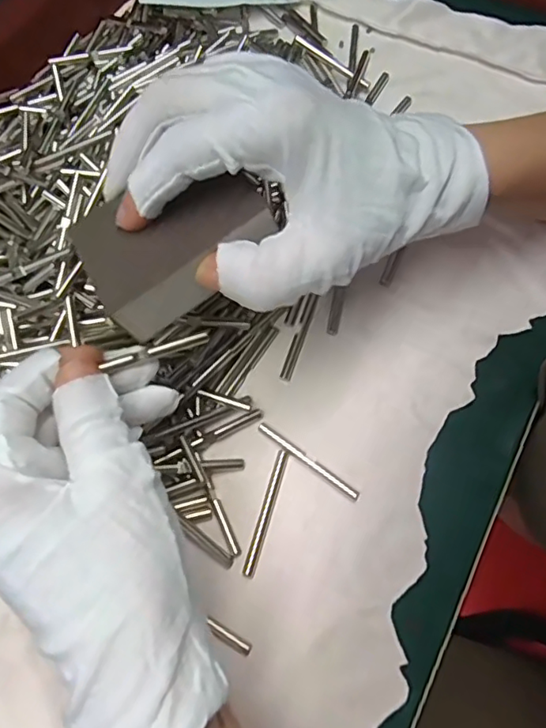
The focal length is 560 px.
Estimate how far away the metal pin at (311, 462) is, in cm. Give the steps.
Opposite edges: (258, 426), (358, 499)
Actual size ≈ 5.6 cm
Apparent size = √((358 − 258)² + (499 − 426)²) = 124 px
Distance from the camera = focal length × actual size / apparent size = 560 × 5.6 / 124 = 25.3 cm
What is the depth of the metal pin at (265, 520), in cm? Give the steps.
Opposite edges: (284, 449), (247, 578)
Actual size ≈ 6.0 cm
Apparent size = √((284 − 247)² + (578 − 449)²) = 134 px
Distance from the camera = focal length × actual size / apparent size = 560 × 6.0 / 134 = 25.1 cm
